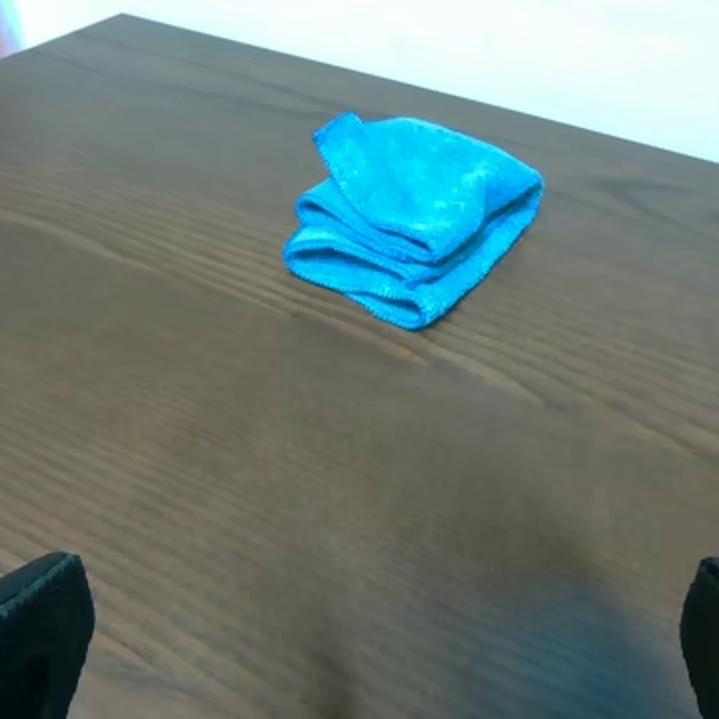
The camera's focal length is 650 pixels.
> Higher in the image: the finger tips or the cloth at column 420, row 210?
the cloth at column 420, row 210
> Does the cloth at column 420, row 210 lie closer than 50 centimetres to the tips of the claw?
yes
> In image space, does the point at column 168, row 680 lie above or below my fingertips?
below
